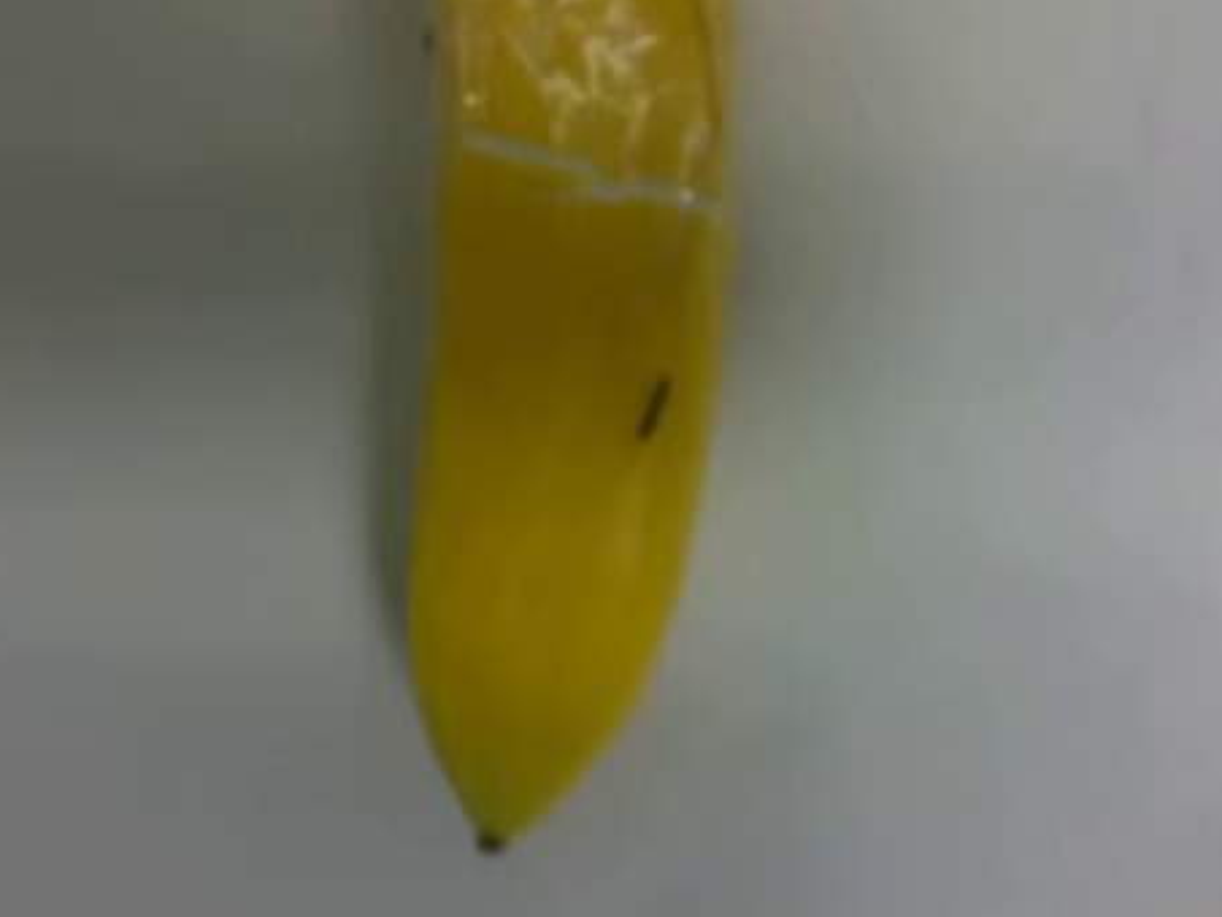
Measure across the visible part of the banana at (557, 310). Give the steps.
True size ≈ 3.1 cm
Edge pixels: (439, 312), (723, 308)
Size in the image = √((723 - 439)² + (312 - 308)²) = 284 px
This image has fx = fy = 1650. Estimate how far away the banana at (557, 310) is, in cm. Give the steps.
Distance = focal length · true size / size in the image = 1650 · 3.1 / 284 = 18.0 cm
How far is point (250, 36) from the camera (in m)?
0.19
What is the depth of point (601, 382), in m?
0.18
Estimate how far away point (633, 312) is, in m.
0.18
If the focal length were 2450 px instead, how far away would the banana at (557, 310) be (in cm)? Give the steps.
Distance = focal length · true size / size in the image = 2450 · 3.1 / 284 = 26.7 cm
